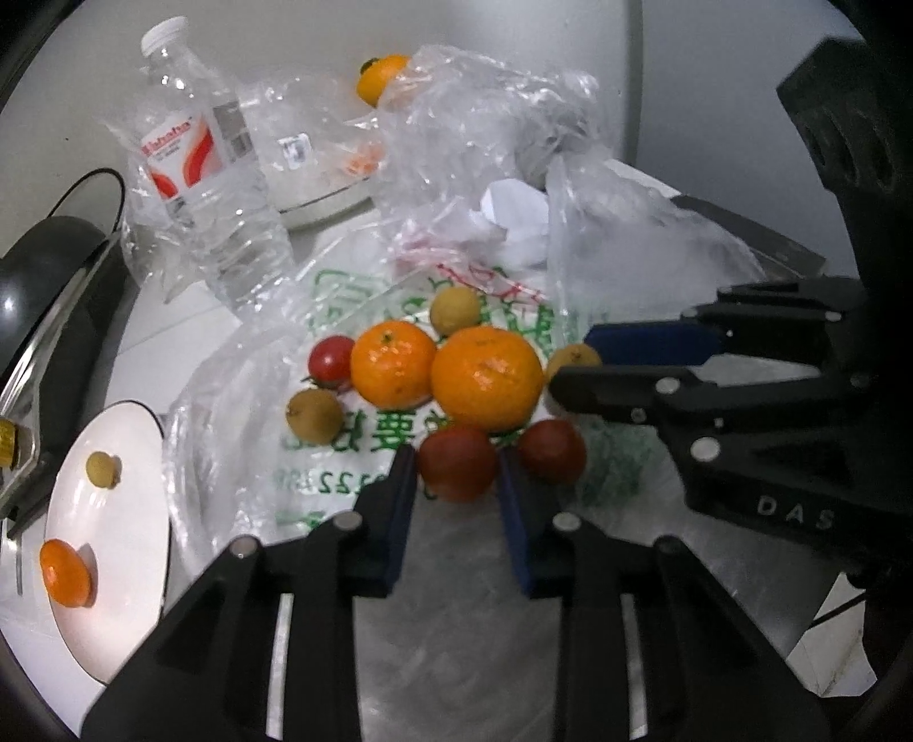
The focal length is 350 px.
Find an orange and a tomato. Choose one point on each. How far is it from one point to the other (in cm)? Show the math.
Orange: pixel (486, 372), depth ≈ 12.2 cm
Tomato: pixel (457, 459), depth ≈ 11.1 cm
Difference across the image ≈ 3.0 cm
Depth difference = 12.2 − 11.1 = 1.1 cm
Total distance = √(difference across the image² + depth difference²) = √(3.0² + 1.1²) = 3.2 cm
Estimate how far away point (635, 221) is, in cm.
18.6
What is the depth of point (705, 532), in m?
0.104
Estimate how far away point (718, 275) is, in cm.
15.1
